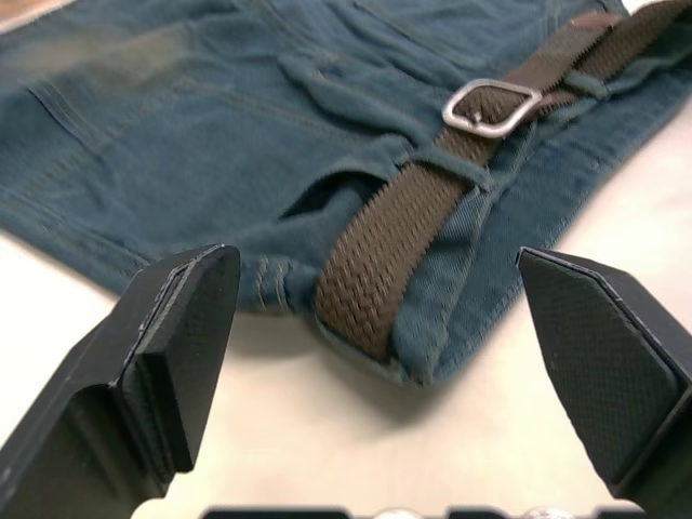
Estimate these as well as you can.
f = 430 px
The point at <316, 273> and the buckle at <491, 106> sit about 14.7 cm from each other.
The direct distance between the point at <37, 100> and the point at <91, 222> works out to 13.9 cm.
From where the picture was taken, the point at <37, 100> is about 30.8 cm away.
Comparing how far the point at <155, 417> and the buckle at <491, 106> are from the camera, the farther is the buckle at <491, 106>.
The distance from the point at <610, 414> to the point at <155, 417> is 7.3 cm.
